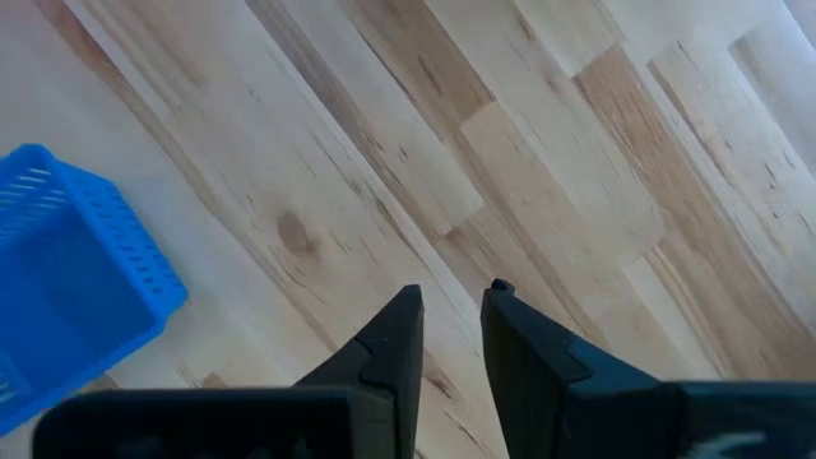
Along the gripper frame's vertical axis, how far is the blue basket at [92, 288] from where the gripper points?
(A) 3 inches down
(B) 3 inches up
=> A
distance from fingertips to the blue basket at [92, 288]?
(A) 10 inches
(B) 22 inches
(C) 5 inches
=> A
